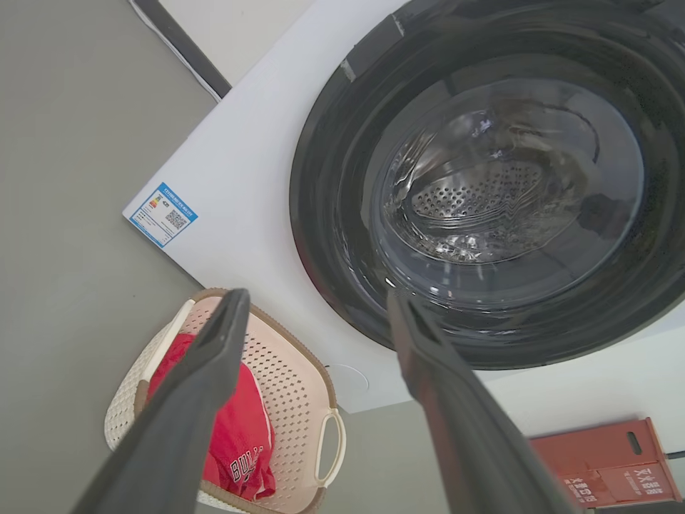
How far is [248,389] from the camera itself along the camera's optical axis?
0.523 meters

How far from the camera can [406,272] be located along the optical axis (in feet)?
1.700

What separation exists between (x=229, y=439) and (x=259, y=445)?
0.189ft

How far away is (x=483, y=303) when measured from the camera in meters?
0.520

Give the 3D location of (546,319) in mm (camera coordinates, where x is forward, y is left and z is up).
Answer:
(495, -279, -86)

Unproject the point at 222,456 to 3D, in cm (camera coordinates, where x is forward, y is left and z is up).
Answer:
(43.5, 15.2, -25.1)

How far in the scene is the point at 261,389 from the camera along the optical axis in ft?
1.940

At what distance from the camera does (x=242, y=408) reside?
1.631 ft

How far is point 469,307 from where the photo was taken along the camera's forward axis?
1.717 feet

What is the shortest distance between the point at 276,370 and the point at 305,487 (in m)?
0.173

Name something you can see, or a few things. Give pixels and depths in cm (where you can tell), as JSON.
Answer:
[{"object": "basket", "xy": [288, 371], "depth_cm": 58.5}, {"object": "red crate", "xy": [603, 465]}]

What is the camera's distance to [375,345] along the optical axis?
24.37 inches

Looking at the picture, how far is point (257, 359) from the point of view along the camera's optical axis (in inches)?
22.47
